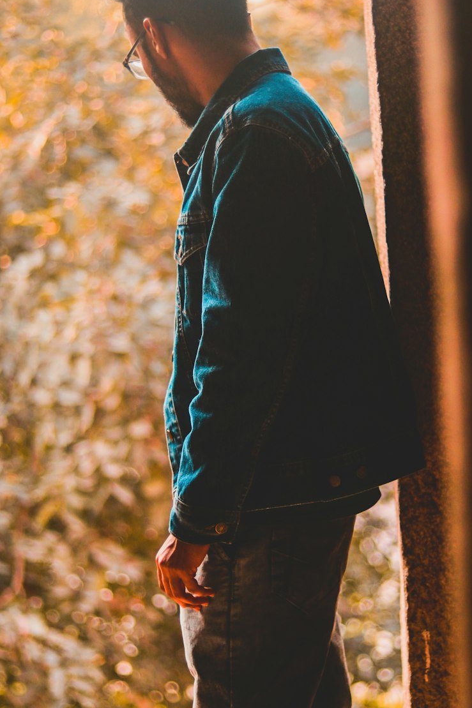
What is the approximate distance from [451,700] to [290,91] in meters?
1.04

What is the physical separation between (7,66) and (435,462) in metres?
2.06

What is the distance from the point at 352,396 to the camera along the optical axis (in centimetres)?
111

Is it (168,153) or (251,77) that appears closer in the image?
(251,77)

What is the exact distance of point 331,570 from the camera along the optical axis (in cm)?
117

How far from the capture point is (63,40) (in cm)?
271

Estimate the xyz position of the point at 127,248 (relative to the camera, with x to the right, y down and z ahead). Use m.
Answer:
(-0.34, -0.33, 2.51)

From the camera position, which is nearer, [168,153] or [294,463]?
[294,463]

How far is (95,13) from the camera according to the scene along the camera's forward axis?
131 inches

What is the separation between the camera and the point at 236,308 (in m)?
1.02

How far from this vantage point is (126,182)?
2488 millimetres

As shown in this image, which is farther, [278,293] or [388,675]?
[388,675]

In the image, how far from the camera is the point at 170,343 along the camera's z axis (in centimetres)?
233

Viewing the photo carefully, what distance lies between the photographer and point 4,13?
266 centimetres

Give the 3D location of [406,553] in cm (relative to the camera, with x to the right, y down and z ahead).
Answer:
(29, 34, 136)

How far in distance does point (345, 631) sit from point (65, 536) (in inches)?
40.2

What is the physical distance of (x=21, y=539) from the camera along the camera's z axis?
2.28 m

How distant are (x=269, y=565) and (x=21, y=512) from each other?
1.39 metres

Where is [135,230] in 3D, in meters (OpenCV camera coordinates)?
(-0.31, -0.38, 2.50)

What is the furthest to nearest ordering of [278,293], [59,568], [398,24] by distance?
[59,568], [398,24], [278,293]

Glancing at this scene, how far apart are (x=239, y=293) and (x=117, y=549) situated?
4.97 ft

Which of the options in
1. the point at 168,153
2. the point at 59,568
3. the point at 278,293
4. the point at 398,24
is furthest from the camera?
the point at 168,153

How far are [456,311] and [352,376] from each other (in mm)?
398
